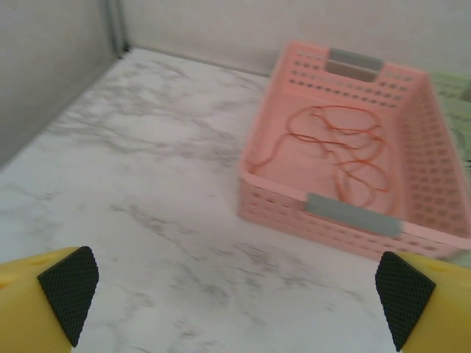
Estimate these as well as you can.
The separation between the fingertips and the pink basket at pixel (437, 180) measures 303 mm.
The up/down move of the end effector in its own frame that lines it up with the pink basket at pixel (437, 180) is 81 mm down.
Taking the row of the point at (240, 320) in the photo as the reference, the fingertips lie above it.
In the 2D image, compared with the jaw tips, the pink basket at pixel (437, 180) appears higher.
